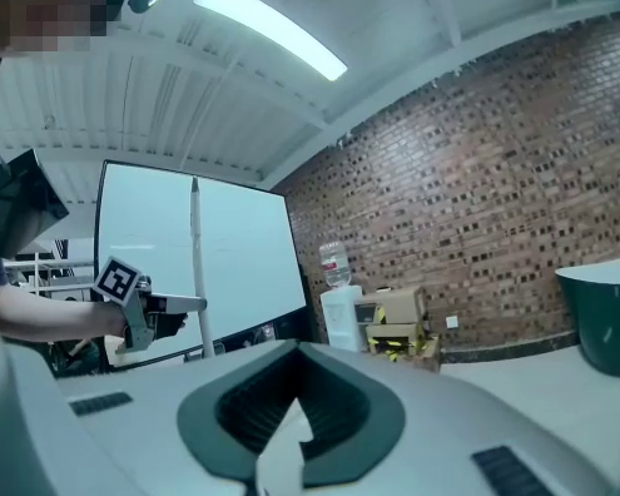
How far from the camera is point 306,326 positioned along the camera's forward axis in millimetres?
2120

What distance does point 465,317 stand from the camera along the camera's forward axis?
125.0cm

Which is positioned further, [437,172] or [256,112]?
[256,112]

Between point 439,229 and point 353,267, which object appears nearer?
point 439,229

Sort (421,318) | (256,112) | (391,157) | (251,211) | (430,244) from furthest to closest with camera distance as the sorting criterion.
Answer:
(256,112), (391,157), (430,244), (421,318), (251,211)

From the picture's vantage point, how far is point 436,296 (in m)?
1.412

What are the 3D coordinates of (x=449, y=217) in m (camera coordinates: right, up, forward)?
(1.103, 0.238, 1.325)

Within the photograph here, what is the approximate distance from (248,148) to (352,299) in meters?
2.342

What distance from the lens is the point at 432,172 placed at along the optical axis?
1372mm

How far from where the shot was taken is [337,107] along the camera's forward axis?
1964mm

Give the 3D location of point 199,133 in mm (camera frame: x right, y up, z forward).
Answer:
(-1311, 1390, 1860)

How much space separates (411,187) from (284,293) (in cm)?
135.5

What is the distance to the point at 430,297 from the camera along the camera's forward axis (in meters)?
1.445

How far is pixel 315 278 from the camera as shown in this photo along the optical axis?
228.8 centimetres

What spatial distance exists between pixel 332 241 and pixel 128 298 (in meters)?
1.955

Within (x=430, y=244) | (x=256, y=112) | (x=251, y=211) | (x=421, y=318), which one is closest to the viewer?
(x=251, y=211)

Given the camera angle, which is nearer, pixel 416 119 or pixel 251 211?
pixel 251 211

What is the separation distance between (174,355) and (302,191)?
7.057 feet

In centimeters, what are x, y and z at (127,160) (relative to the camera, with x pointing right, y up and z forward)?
(-222.9, 107.7, 161.1)

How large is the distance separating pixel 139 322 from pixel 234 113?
7.540 feet

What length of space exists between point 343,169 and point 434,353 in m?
1.852

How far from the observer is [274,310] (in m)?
1.100

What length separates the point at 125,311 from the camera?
209 mm
